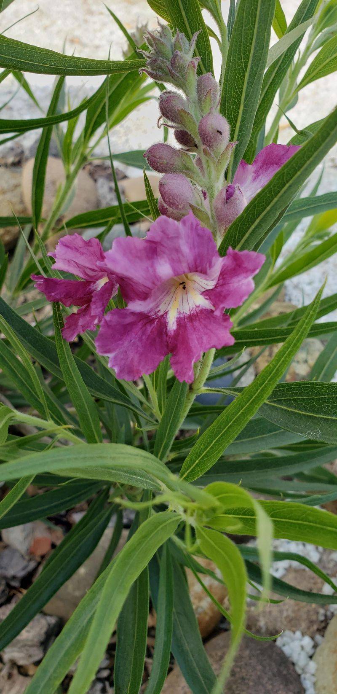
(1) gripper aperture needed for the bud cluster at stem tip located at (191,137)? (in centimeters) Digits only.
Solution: 2.6
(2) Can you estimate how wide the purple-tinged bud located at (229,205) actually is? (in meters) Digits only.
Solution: 0.009
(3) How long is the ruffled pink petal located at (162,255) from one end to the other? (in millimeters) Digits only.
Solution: 29
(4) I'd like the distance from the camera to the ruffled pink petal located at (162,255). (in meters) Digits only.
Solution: 0.207
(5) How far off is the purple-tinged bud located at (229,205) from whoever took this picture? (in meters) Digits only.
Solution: 0.224
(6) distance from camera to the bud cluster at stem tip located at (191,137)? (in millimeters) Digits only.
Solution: 229
